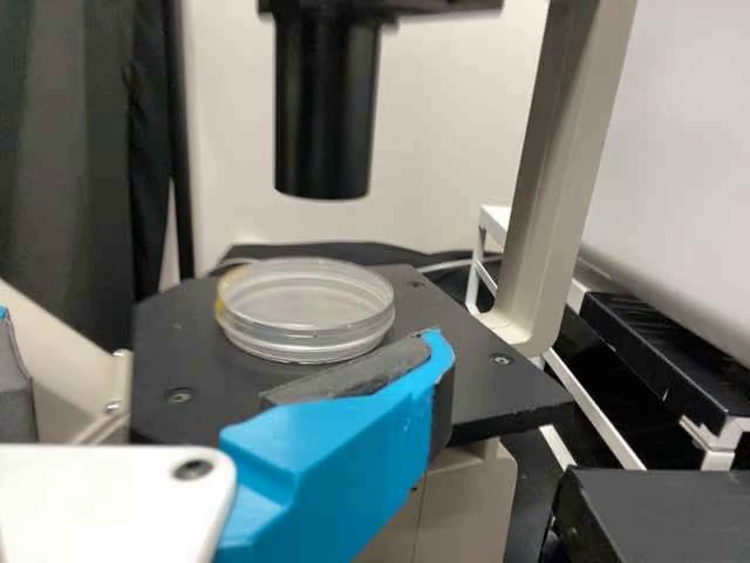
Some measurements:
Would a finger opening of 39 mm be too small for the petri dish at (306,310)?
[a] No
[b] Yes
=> b
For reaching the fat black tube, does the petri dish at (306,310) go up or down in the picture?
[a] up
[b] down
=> a
